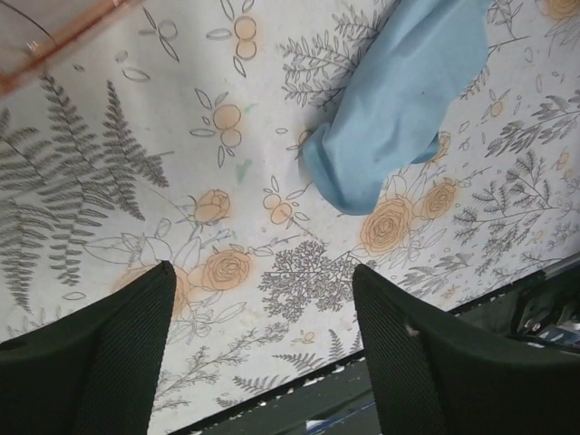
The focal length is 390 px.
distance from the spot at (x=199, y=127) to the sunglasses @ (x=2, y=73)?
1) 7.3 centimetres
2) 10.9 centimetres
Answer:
1
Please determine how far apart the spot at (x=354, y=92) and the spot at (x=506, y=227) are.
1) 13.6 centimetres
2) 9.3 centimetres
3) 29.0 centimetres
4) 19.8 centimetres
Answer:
4
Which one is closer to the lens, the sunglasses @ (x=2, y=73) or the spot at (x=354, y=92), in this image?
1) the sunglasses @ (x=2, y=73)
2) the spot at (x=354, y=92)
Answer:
1
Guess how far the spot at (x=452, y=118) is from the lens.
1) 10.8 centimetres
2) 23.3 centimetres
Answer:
2
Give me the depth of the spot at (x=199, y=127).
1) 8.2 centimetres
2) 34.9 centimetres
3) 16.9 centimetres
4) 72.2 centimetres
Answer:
3
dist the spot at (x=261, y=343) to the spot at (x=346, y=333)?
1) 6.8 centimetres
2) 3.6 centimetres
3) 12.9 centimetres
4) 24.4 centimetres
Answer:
1
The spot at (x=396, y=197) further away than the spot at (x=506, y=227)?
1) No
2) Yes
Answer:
1
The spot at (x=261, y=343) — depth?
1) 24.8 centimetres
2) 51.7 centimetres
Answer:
1
